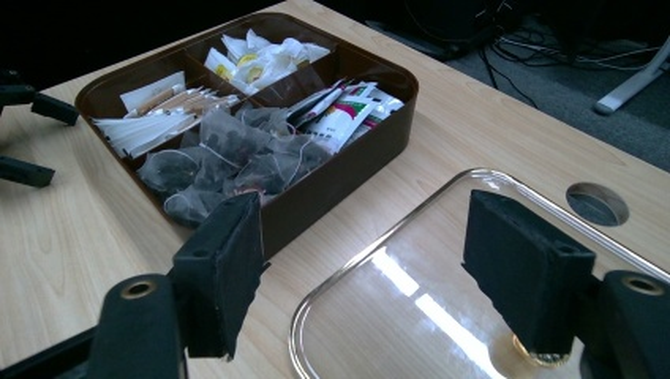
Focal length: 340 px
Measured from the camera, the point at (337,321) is 246mm away.
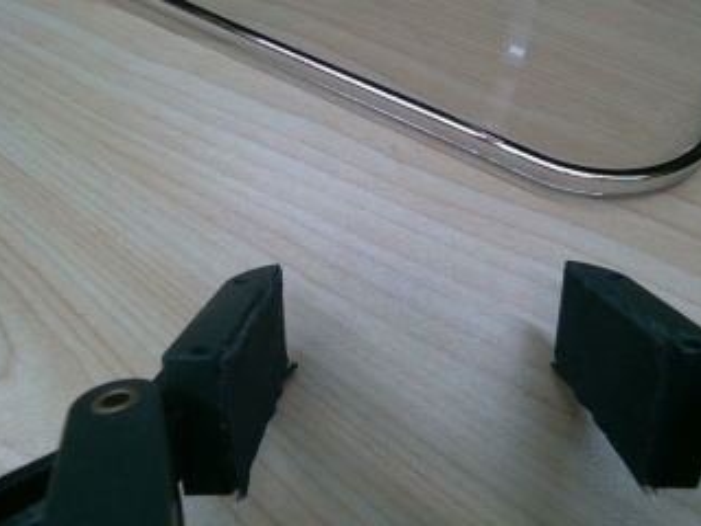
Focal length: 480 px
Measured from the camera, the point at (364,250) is 122mm away.
